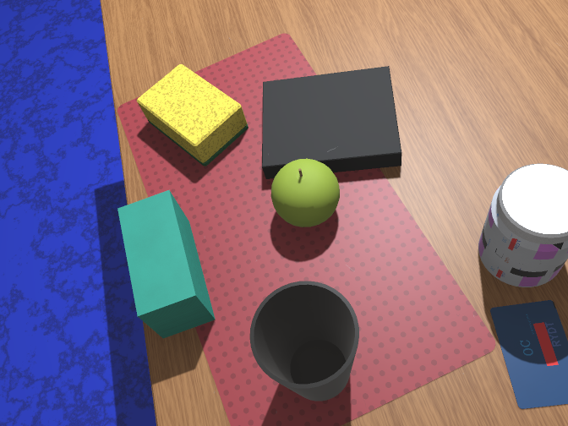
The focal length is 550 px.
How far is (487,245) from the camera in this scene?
0.479m

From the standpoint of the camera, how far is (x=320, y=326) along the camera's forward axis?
0.472 metres

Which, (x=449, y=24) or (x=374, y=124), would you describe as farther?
(x=449, y=24)

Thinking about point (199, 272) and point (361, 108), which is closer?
point (199, 272)

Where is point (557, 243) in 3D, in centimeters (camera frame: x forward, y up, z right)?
(42.1, -2.3, 20.6)

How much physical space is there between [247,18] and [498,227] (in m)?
0.449

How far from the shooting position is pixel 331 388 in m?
0.414

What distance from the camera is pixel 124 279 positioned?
1.331m

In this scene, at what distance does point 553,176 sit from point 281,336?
0.251m

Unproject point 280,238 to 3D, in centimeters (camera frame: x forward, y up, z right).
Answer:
(55.7, -2.6, -0.4)

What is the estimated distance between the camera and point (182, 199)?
23.60 inches

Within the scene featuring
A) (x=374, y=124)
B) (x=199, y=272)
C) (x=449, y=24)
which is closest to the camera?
(x=199, y=272)

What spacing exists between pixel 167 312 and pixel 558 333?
0.333 metres

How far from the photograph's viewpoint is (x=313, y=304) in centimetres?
44.1

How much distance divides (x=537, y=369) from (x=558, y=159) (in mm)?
215

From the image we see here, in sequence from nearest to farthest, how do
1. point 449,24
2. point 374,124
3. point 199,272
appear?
point 199,272 → point 374,124 → point 449,24

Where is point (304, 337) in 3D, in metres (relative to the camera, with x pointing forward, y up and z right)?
(0.488, -0.110, 0.018)

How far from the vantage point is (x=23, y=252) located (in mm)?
1417

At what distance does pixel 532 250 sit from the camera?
16.93 inches

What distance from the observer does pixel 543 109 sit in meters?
0.585

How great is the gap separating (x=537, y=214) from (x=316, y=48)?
1.189 ft

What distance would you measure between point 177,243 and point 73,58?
4.860 ft

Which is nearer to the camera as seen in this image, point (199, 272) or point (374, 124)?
point (199, 272)
